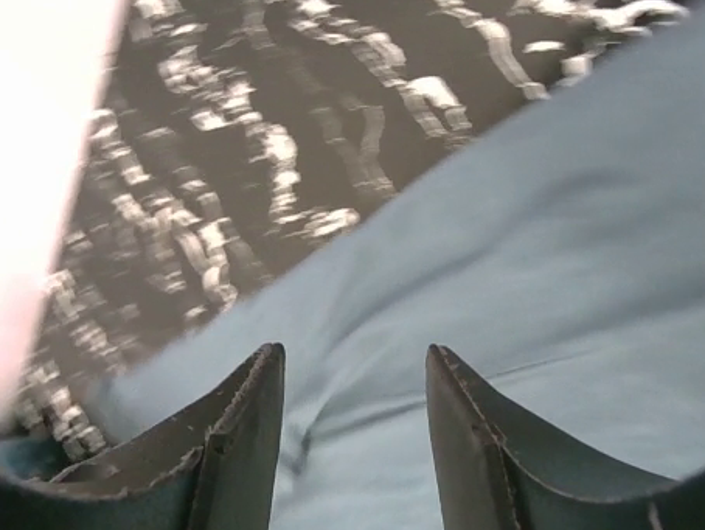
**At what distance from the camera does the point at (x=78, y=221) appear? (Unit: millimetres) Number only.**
617

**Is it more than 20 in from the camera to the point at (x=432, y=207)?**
No.

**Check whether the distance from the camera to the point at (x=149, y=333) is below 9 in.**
No.

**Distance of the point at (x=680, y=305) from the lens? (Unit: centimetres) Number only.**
27.4

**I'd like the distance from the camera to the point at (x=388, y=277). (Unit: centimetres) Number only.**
37.9

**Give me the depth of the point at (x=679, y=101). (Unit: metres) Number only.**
0.260

